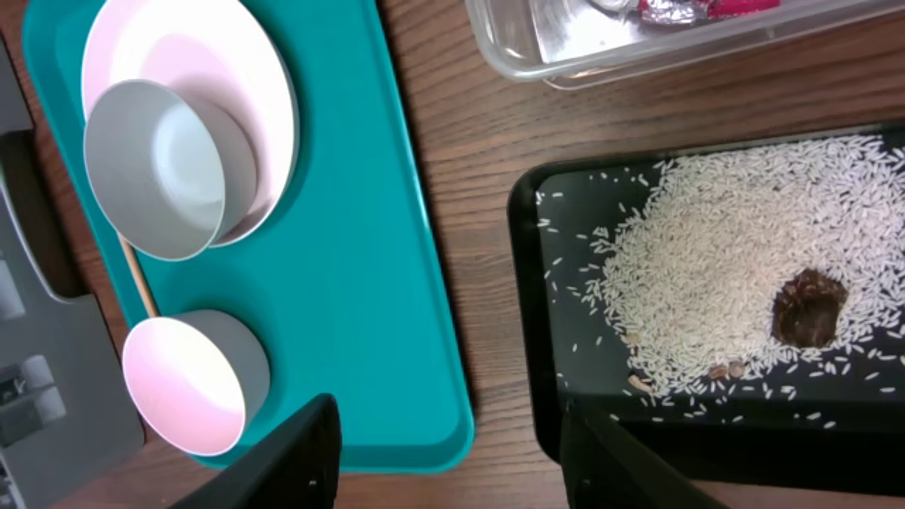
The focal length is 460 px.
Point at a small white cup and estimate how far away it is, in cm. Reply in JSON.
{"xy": [167, 150], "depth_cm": 35.1}
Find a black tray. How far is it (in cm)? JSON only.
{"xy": [774, 450], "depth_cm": 26.8}
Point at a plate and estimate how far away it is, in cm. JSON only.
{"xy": [193, 44], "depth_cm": 32.2}
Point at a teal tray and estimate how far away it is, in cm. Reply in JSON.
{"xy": [328, 282], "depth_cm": 34.6}
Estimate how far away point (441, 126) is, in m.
0.29
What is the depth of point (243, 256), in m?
0.36
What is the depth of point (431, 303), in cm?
32.4
